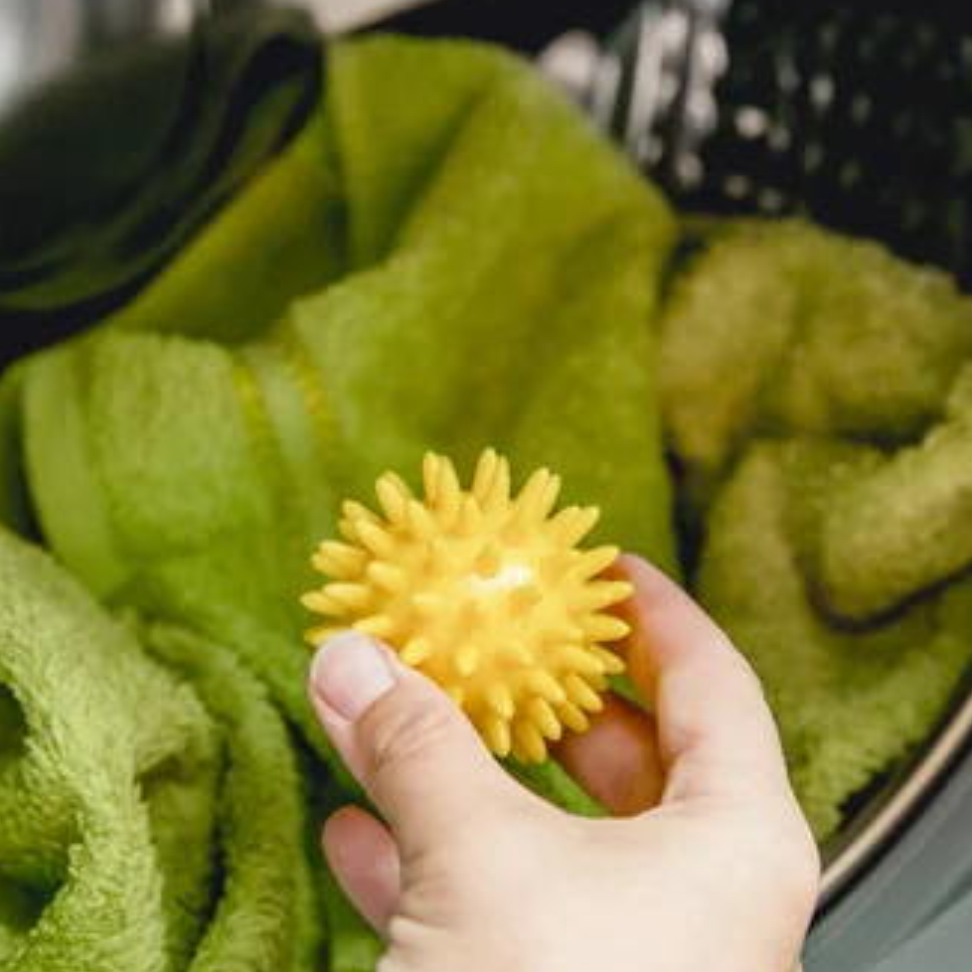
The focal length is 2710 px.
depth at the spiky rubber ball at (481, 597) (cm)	52.3
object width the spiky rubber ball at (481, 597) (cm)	6.2
